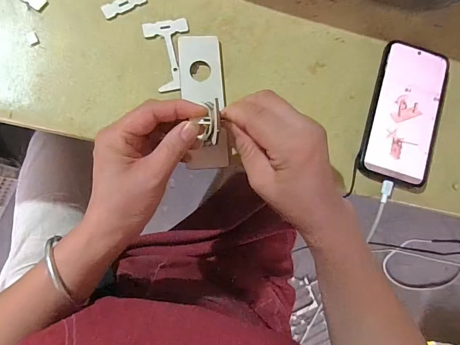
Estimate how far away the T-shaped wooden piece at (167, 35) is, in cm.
37.3
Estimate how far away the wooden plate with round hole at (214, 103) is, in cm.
36.8
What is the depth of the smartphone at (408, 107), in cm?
38.9
